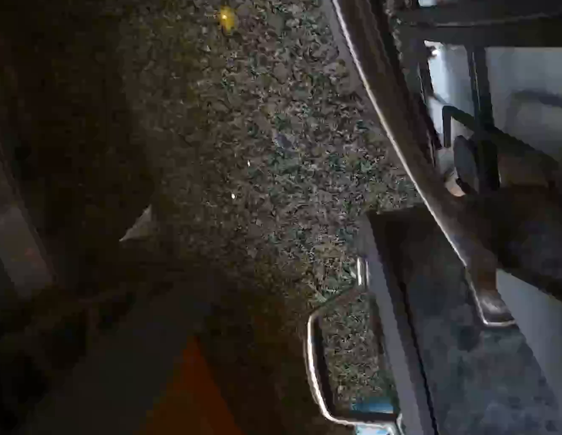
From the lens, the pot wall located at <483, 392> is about 14.1 centimeters away.
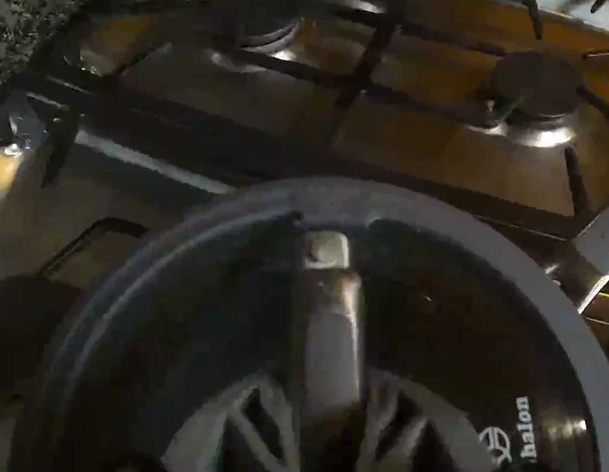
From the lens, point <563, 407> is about 12.9 centimeters away.
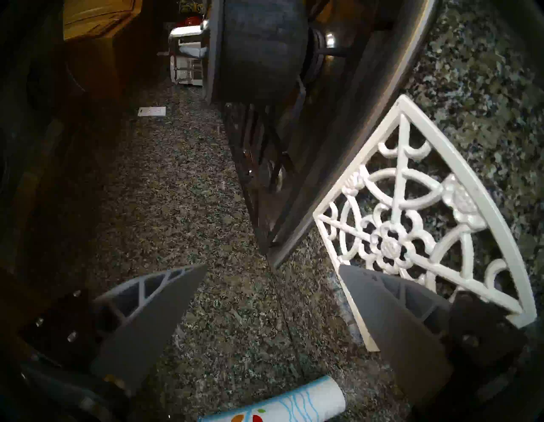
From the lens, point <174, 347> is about 37.1 centimeters away.
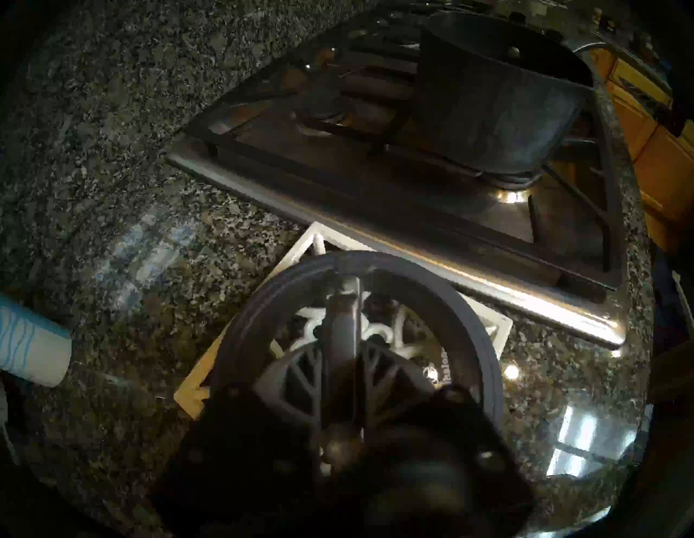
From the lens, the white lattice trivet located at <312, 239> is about 21.8 centimeters away.
